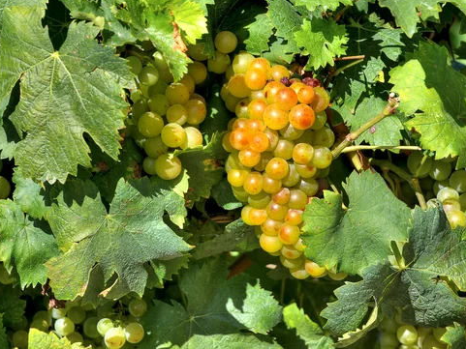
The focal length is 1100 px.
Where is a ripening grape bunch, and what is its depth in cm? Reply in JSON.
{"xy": [274, 150], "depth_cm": 68.7}
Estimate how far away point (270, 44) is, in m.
0.712
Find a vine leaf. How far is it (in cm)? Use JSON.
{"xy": [420, 280], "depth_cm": 71.3}
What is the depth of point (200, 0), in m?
0.679
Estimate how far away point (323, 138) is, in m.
0.696
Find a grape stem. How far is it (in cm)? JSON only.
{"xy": [381, 148], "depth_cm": 70.2}
